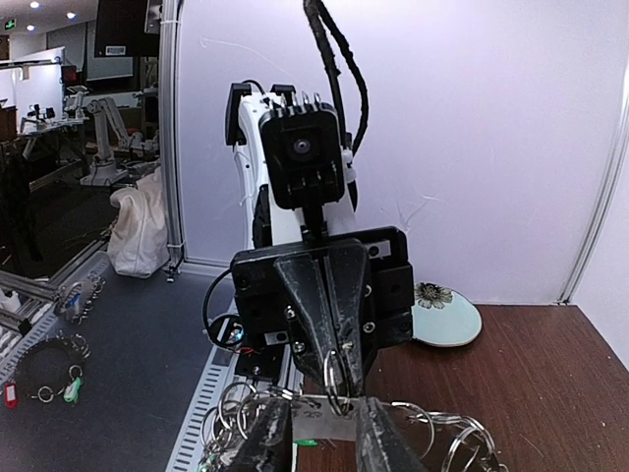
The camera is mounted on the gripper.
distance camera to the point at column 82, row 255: 705 mm
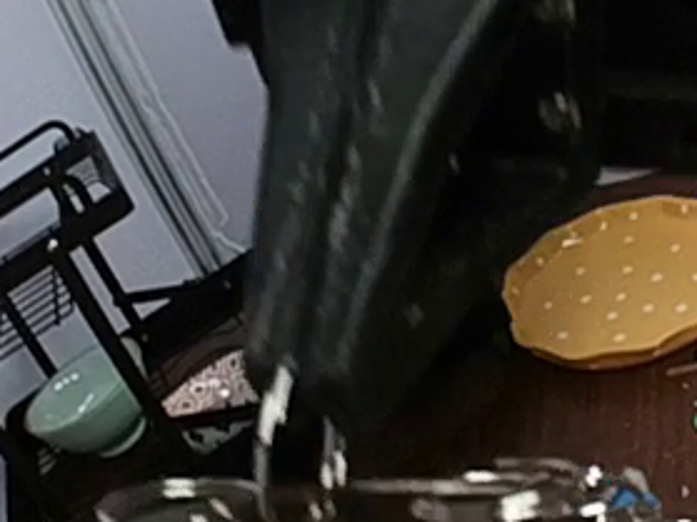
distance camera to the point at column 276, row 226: 93 mm
